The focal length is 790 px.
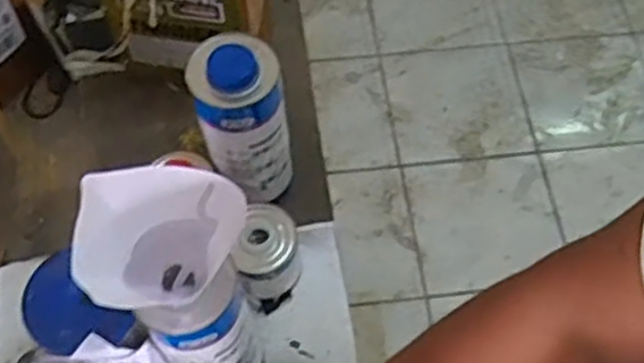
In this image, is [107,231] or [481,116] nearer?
[107,231]

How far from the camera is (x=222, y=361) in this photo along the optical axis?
64.2cm

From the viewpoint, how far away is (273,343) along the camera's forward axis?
76.9 centimetres

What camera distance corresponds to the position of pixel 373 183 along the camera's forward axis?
1.663 metres

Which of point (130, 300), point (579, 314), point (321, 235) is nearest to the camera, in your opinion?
point (579, 314)

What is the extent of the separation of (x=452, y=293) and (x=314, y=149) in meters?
0.706

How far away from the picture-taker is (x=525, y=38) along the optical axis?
1.884 metres

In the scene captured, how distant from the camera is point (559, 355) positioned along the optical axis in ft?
1.430

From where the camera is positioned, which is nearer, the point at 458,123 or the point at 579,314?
the point at 579,314

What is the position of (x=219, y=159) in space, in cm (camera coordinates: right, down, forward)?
(-10.0, -2.1, 76.5)

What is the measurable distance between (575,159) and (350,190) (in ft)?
1.607

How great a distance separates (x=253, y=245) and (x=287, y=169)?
0.394 ft

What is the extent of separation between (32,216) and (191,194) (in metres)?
0.359

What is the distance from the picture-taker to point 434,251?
156.9 cm

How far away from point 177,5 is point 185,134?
0.526 feet

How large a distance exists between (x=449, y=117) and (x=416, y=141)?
10.3cm

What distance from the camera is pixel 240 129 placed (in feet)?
2.339

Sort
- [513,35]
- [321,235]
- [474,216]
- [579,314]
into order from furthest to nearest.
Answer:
[513,35], [474,216], [321,235], [579,314]

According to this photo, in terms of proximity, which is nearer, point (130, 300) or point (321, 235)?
point (130, 300)

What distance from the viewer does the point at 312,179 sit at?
2.850 feet

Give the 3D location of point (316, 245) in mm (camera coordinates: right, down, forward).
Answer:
(-5, 67, 820)

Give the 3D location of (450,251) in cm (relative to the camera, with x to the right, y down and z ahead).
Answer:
(25.6, 13.9, 156.5)

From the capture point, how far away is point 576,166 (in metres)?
1.694
